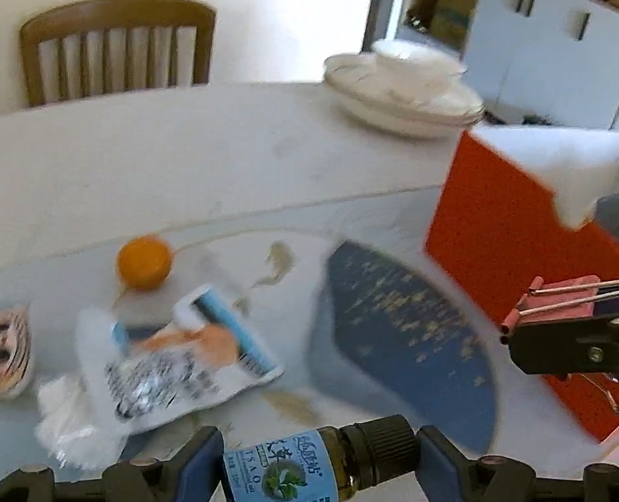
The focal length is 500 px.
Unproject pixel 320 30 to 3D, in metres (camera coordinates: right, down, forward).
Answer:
(0.029, -0.621, 1.304)

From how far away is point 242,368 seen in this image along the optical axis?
10.78 inches

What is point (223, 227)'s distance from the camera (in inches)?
14.93

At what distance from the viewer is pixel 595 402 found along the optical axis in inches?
10.20

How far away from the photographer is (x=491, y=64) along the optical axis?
2.36 metres

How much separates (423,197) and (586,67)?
195.8 centimetres

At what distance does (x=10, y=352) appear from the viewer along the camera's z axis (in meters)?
0.22

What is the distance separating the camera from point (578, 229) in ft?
0.85

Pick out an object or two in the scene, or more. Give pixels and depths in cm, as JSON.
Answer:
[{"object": "red box", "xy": [510, 247], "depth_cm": 31.0}, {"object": "small dark dropper bottle", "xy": [311, 469], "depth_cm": 12.8}, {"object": "clip", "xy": [564, 303], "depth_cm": 17.5}]

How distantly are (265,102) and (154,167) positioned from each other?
0.20 m

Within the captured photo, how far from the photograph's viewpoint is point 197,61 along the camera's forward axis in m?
1.09

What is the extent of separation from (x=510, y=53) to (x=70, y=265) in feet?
8.09

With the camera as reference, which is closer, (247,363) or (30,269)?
(247,363)

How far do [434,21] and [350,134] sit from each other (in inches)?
101.19

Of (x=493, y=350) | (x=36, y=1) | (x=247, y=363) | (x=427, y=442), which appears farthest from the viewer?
(x=36, y=1)

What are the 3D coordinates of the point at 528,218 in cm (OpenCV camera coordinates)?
(13.7, -2.3, 29.3)

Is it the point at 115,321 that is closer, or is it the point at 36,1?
the point at 115,321

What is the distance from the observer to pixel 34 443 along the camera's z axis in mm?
215
